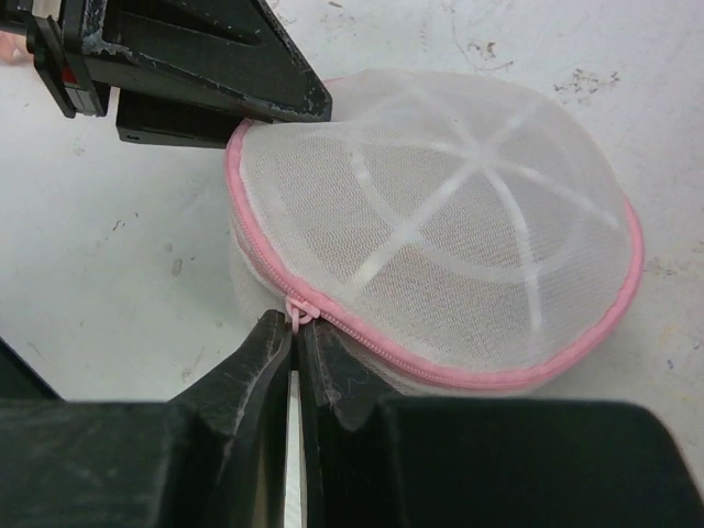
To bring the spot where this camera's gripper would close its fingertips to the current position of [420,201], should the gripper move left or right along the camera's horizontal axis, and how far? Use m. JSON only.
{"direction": "right", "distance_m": 0.040}

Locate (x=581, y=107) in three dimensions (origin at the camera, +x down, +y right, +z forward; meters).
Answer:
(-0.098, 0.142, 0.310)

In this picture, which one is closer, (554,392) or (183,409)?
(183,409)

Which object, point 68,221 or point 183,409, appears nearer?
point 183,409

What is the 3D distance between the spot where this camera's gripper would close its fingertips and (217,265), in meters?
0.170

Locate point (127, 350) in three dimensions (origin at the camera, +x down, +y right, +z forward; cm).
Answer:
(5.5, -14.3, 28.9)

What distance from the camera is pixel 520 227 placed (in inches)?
6.31

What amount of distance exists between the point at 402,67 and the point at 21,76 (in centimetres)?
33.7

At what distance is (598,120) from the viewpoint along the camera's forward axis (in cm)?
30.6

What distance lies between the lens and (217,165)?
332mm

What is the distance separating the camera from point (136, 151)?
1.138 feet

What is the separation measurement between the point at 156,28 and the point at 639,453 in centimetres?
16.0

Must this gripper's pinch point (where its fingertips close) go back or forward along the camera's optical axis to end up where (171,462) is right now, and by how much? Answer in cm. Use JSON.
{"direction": "back", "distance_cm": 11.1}

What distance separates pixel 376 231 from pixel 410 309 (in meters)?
0.026

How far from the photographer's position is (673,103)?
303mm

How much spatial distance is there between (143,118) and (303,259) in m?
0.101

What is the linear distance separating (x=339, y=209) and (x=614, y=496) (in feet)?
0.412

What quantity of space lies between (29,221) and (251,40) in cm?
28.1

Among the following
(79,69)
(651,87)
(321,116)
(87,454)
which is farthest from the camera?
(651,87)

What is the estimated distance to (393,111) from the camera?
175mm

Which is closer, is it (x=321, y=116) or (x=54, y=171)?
(x=321, y=116)

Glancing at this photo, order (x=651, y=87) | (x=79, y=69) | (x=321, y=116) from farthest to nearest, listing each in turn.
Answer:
(x=651, y=87), (x=321, y=116), (x=79, y=69)

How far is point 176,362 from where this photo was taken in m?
0.282

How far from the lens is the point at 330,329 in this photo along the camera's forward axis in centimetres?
12.5

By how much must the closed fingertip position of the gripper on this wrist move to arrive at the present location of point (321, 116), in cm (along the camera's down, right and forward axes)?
(-7.0, 0.8, 1.8)

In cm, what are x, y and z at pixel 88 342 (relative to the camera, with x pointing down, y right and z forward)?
(5.1, -17.2, 29.5)

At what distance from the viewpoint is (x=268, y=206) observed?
14.9 cm
